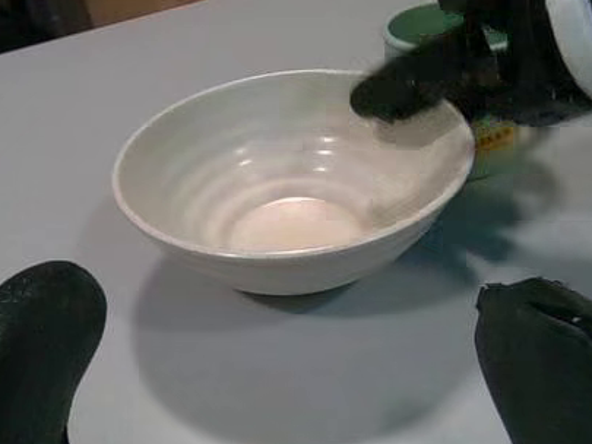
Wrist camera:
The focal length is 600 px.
Input: Distance from camera to the bowl at x=291, y=178: does it exceed 60 cm?
Output: No.
Input: Distance of the surface at x=433, y=44 from the lens?
Output: 25.5 cm.
Input: Estimate the distance between the camera and the surface at x=528, y=203.
Output: 32.6 cm.
Input: Checking: how far is the bowl at x=291, y=178 from the surface at x=433, y=44?
Output: 11.1 cm.
Input: How far is the surface at x=494, y=303 from the surface at x=322, y=329?
Output: 17.6 cm.
Input: I want to know how far the surface at x=40, y=208 is from the camera.
Output: 36.4 cm.
Input: Between the surface at x=480, y=235 and the surface at x=570, y=208, what's the distance?
Output: 5.3 cm.
